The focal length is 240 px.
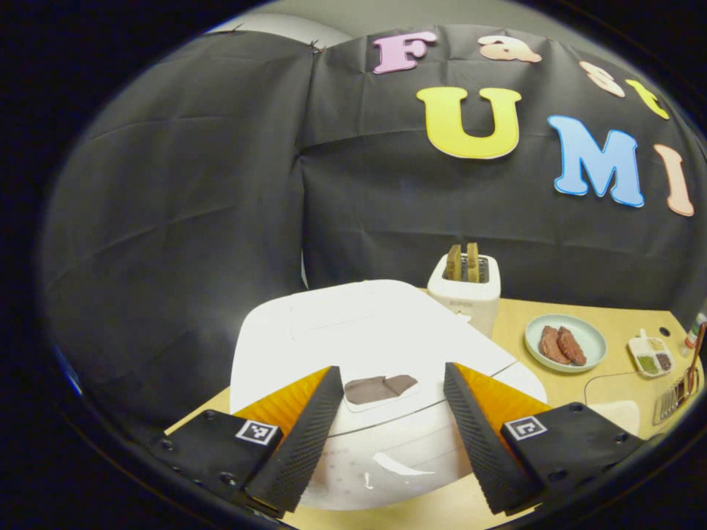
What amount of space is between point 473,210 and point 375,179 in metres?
0.359

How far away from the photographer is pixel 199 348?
688mm

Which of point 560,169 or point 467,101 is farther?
point 467,101

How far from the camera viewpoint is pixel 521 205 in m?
0.556

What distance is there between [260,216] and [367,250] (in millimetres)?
454

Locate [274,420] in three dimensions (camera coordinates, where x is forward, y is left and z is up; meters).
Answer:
(0.078, 0.038, -0.077)

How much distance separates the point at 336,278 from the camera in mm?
1017

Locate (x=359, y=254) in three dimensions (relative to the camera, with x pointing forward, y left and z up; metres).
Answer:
(0.912, -0.024, 0.047)

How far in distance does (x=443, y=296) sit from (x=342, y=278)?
0.642 m

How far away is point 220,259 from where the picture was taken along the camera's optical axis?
75.2cm

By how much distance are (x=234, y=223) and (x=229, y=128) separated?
423 mm

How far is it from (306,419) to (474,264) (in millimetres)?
448

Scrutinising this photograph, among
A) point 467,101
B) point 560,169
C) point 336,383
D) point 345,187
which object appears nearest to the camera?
point 336,383

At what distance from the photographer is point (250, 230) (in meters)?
0.836

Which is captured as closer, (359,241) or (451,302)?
(451,302)

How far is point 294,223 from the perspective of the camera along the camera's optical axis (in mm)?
1008

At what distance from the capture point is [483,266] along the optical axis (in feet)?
1.584

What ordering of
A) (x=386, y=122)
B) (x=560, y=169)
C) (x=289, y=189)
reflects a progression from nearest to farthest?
(x=560, y=169) → (x=386, y=122) → (x=289, y=189)

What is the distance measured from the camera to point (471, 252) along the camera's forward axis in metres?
0.452

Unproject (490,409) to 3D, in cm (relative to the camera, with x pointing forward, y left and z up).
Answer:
(7.3, -5.9, -7.5)

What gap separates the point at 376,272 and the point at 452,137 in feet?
2.033

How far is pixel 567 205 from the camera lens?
457 mm

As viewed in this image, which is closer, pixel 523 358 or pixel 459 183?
pixel 523 358
